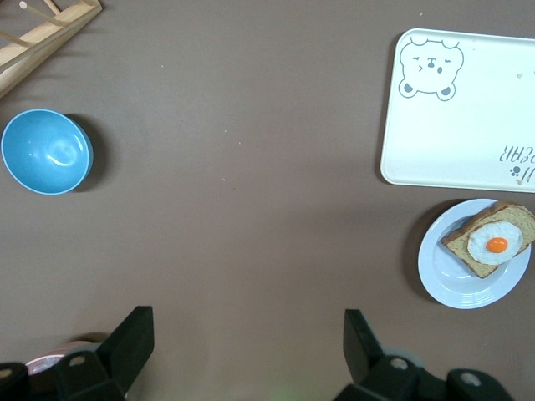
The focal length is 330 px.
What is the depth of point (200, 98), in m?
0.556
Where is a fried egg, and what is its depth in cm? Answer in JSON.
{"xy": [495, 242], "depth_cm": 58.3}
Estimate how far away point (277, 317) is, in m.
0.645
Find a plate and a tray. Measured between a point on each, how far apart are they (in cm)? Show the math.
Plate: pixel (448, 280), depth: about 63.1 cm
Tray: pixel (460, 129), depth: about 58.9 cm
Gap across the image: about 28.5 cm
Depth gap = 63.1 - 58.9 = 4.2 cm
Straight-line distance = sqrt(gap across the image^2 + depth gap^2) = sqrt(28.5^2 + 4.2^2) = 28.8 cm
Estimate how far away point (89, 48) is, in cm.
53.1
